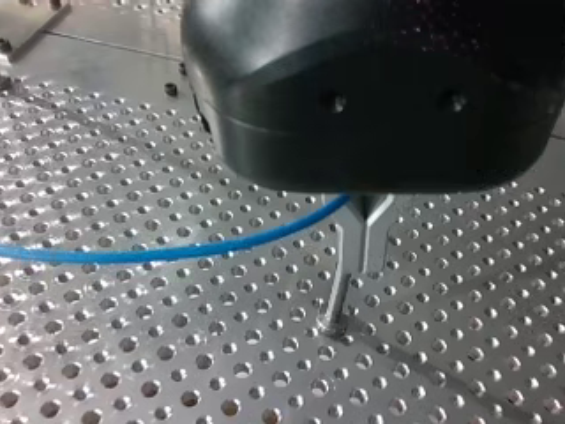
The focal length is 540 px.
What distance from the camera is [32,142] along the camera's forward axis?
38.1 centimetres

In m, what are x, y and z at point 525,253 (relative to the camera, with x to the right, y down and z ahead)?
(0.158, 0.027, 0.340)

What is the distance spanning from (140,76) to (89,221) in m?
0.157

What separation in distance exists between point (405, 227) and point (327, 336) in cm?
10.1

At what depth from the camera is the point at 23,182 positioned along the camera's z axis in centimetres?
35.7

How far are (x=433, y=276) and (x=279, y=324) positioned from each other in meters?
0.100

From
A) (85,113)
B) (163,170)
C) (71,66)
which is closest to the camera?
(163,170)

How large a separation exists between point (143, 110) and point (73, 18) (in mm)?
148

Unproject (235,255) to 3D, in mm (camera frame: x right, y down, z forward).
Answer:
(-28, 26, 324)

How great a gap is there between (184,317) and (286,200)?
0.352 ft

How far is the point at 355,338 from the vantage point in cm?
29.0

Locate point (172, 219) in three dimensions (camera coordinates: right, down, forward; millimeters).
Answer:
(-70, 5, 346)

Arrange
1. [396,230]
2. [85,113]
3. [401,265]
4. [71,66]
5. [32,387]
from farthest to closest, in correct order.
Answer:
1. [71,66]
2. [85,113]
3. [396,230]
4. [401,265]
5. [32,387]

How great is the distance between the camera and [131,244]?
0.325 metres

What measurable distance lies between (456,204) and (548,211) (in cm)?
6.7

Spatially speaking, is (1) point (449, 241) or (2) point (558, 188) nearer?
(1) point (449, 241)

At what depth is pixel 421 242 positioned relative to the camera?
341mm

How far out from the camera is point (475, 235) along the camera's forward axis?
1.143 feet

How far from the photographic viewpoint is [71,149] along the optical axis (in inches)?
14.94

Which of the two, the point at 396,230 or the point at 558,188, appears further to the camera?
the point at 558,188

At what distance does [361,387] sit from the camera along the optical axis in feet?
0.887

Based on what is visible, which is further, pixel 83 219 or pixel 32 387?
pixel 83 219

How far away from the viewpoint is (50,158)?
14.63 inches
